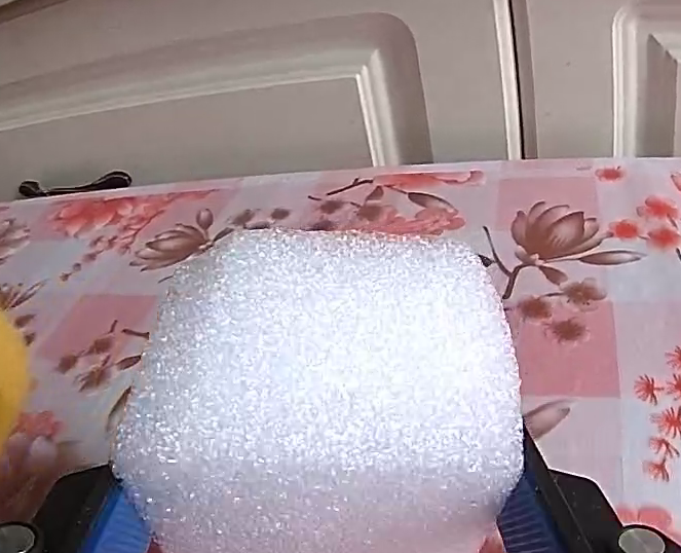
- Estimate how far from the lens pixel [311, 505] is.
- Pixel [311, 505] sits 95 millimetres from the camera.
- In the actual world, pixel [425, 104] is how far from pixel [311, 505]?
- The Euclidean distance from pixel [425, 104] to pixel [311, 505] measures 338 millimetres.
- Is it pixel [497, 409] or pixel [569, 108] that's farther from the camera?
- When pixel [497, 409] and pixel [569, 108] are compared by camera distance, the farther is pixel [569, 108].
- checking depth order, pixel [31, 504] or pixel [512, 139] nearer the camera?
- Measured from the camera, the closer of pixel [31, 504] and pixel [512, 139] is pixel [31, 504].
- From this vantage point, how far off is pixel [295, 438]?
- Looking through the camera, pixel [295, 438] is about 90 millimetres away.
- How far apart, point to point, are pixel [295, 438] and pixel [512, 139]?
- Straight-line distance, pixel [295, 438] to pixel [512, 139]: 345 millimetres.
- So how far is pixel [497, 409] from pixel [31, 504]?
- The distance from pixel [497, 409] to pixel [31, 504] is 215 millimetres.
- Find the depth of pixel [425, 104].
- Pixel [425, 104] appears at a camera distance of 394 millimetres.
